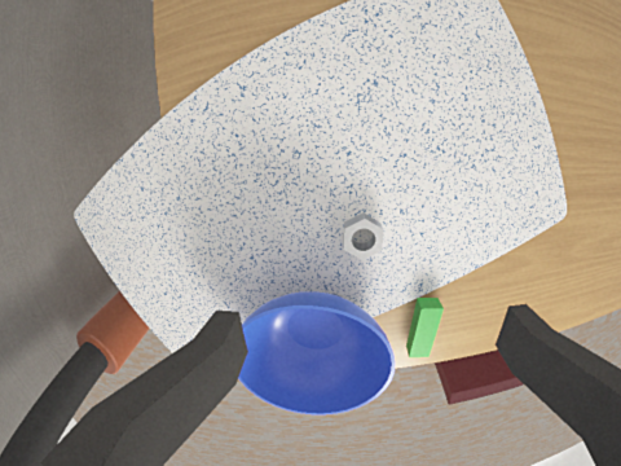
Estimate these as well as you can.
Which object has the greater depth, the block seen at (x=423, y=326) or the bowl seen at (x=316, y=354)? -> The bowl.
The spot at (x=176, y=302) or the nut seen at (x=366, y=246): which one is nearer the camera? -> The nut seen at (x=366, y=246).
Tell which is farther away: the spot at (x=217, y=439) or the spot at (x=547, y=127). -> The spot at (x=217, y=439).
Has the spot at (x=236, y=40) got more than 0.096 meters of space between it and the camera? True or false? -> True.
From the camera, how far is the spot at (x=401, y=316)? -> 0.281 meters.
